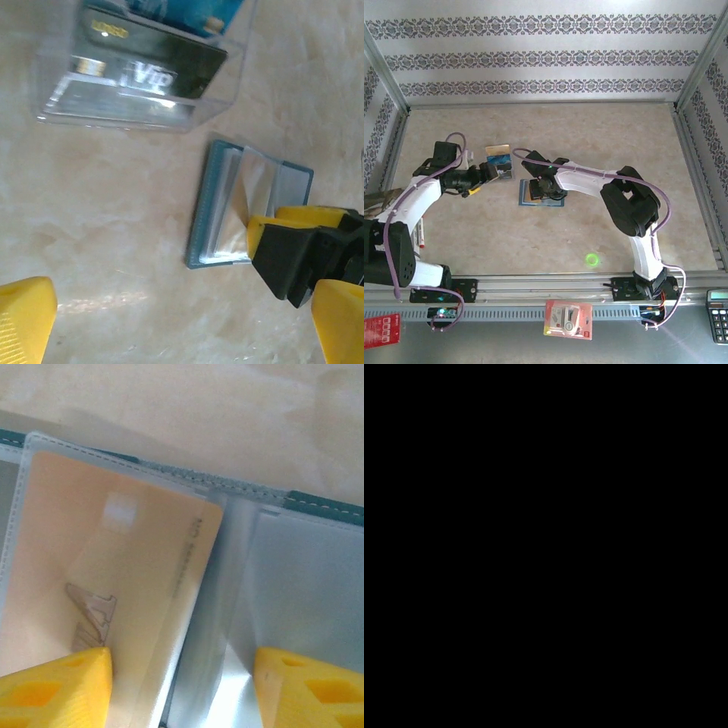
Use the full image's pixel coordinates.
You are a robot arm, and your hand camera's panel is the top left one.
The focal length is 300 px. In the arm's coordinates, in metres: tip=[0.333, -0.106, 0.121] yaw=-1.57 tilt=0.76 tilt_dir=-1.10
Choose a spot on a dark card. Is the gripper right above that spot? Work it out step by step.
Dark card: at (157, 57)
Going straight down, the gripper lands at: (66, 222)
Error right in the image ~ 0.036 m
Error up in the image ~ 0.090 m
Image right, in the arm's axes = (cos(yaw), sin(yaw)) = (cos(-1.57), sin(-1.57)) = (0.001, -1.000)
Image up, in the arm's axes = (-sin(yaw), cos(yaw)) = (1.000, 0.001)
Move = error right * image right + error up * image up = 0.036 * (0.001, -1.000) + 0.090 * (1.000, 0.001) = (0.090, -0.036) m
Target = tip + move = (0.333, -0.106) + (0.090, -0.036) = (0.423, -0.142) m
Distance to move = sqrt(0.090**2 + (-0.036)**2) = 0.097 m
Lined up (within 0.02 m)? 0.097 >= 0.02, so no
